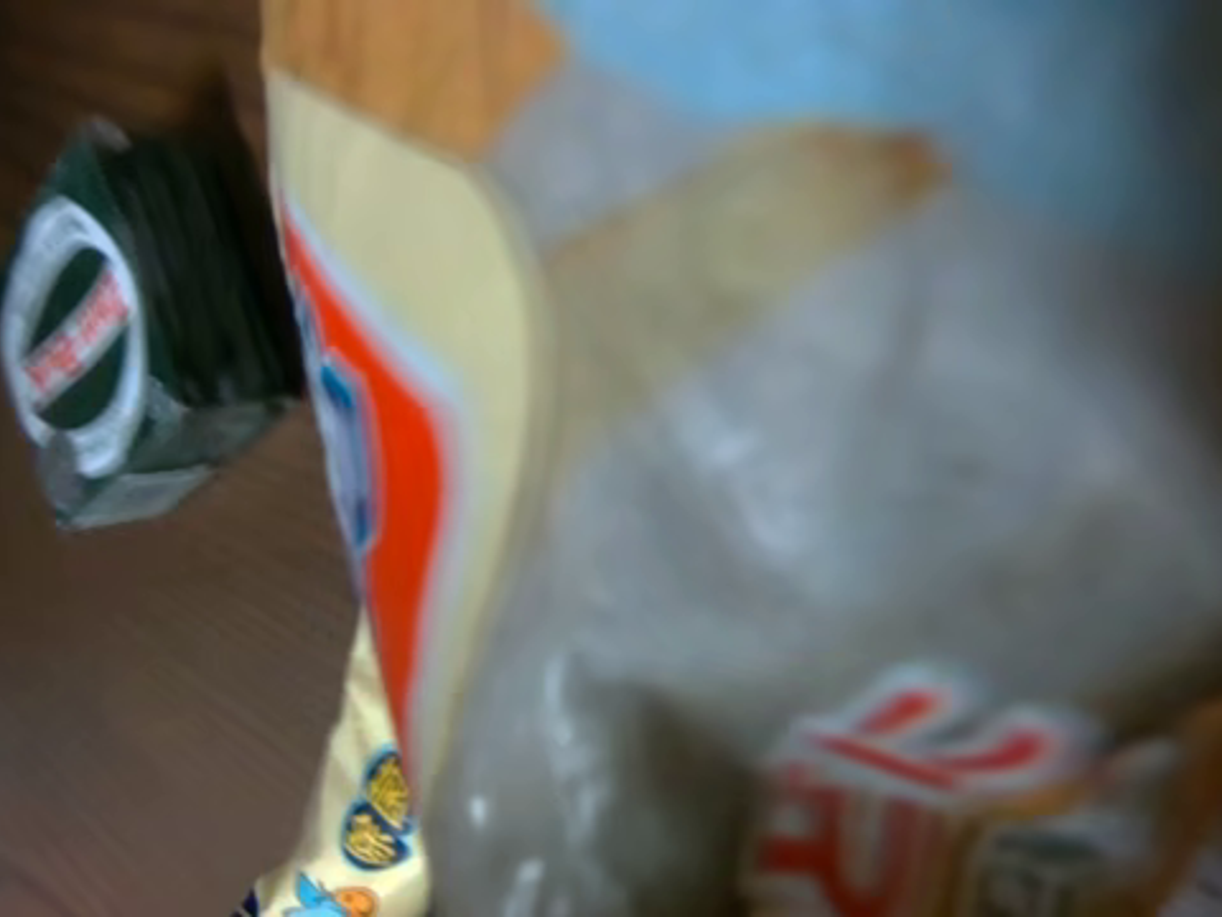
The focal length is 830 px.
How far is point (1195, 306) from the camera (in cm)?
8.2
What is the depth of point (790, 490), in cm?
9.3
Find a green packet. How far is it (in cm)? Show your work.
Location: (148, 340)
Edge pixels: (93, 122), (182, 494)
Size in the image = sqrt((182 - 93)^2 + (494 - 122)^2) = 382 px
Actual size: about 7.5 cm
Distance from the camera = focal length * actual size / size in the image = 830 * 7.5 / 382 = 16.3 cm
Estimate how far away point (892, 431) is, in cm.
9.1
